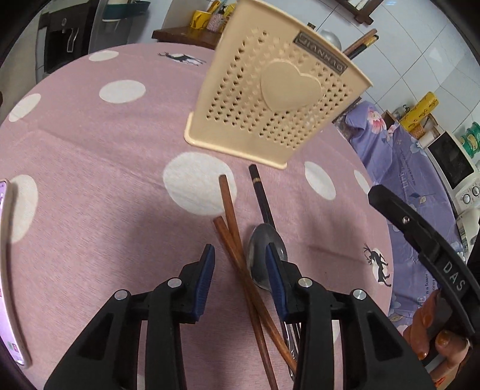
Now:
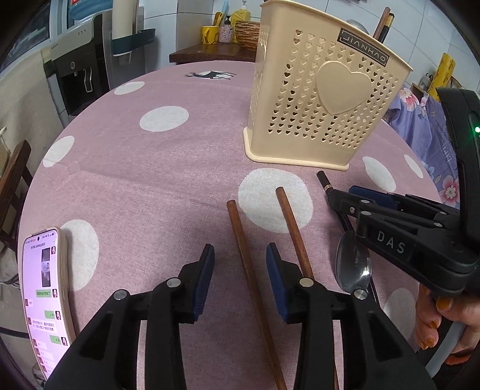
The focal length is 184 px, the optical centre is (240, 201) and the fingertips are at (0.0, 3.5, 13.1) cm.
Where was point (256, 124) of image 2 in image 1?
[197, 109]
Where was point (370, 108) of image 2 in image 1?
[316, 113]
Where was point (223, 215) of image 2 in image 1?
[145, 188]
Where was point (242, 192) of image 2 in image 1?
[168, 170]
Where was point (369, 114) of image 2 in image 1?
[313, 118]
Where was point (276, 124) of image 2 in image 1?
[215, 111]
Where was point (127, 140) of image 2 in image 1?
[84, 107]
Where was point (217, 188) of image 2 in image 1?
[147, 162]
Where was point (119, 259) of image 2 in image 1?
[51, 216]
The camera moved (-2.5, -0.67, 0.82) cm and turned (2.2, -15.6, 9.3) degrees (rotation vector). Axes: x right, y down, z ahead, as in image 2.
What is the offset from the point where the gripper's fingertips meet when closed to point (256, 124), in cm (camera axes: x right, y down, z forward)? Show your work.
In image 1: (197, 109)
Lens distortion: too large to triangulate
Depth by eye ≈ 15.5 cm
Right of the camera ≈ 1.5 cm
Down from the camera ≈ -6.9 cm
From the fingertips = (right, down, depth) − fingertips = (1.5, -6.9, 15.5) − (0.0, 3.5, 13.1) = (1.5, -10.4, 2.4) cm
Would closing now pinch that exact spot? no
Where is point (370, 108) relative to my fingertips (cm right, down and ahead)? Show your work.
In image 1: (316, 113)
Lens distortion: too large to triangulate
Depth by eye ≈ 12.7 cm
Right of the camera ≈ 12.6 cm
Down from the camera ≈ -8.9 cm
From the fingertips = (right, down, depth) − fingertips = (12.6, -8.9, 12.7) − (0.0, 3.5, 13.1) = (12.6, -12.4, -0.4) cm
Would closing now pinch that exact spot? no
